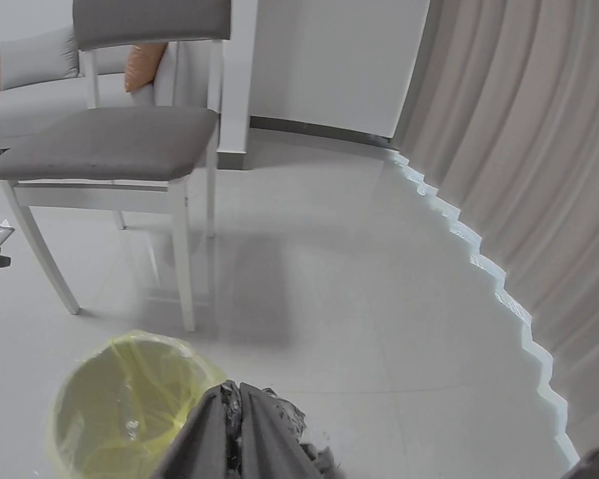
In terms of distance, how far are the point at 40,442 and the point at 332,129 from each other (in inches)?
87.08

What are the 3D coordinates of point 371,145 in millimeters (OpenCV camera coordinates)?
(583, -737, 2063)

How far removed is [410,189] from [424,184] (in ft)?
0.479

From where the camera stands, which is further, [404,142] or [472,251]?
[404,142]

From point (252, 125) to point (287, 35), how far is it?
67.0 cm

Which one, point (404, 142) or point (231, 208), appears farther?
point (404, 142)

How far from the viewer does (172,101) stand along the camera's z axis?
3.180 ft

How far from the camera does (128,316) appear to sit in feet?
1.848

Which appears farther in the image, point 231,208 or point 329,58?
point 329,58

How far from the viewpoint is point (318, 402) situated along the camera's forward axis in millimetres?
540

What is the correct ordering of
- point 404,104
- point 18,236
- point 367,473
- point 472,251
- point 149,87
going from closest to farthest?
point 367,473
point 18,236
point 149,87
point 472,251
point 404,104

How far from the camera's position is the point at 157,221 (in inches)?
34.66

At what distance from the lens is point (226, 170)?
4.166 feet

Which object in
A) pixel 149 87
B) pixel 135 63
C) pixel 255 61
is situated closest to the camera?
pixel 135 63

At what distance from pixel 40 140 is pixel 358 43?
191.3cm

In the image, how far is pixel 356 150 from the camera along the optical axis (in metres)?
1.899

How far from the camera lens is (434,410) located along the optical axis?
57.9cm

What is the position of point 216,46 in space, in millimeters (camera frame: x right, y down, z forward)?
(-169, -457, 520)

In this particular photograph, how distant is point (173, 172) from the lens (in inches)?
12.49

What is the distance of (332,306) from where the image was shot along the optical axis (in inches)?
30.18

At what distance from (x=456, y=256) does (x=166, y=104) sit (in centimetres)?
143.2

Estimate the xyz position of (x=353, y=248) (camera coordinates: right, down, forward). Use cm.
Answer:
(20.3, 3.2, 99.8)

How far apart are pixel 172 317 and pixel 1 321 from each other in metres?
0.517
